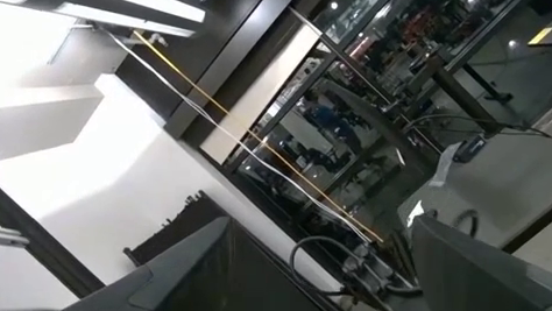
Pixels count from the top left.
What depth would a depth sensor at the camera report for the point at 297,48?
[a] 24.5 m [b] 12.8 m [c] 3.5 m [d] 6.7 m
c
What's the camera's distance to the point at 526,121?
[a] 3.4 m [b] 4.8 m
a
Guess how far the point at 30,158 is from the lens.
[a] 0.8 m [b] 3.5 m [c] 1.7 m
b
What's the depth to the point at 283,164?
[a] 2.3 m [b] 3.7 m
b
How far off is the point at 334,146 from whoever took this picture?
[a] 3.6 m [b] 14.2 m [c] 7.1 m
a
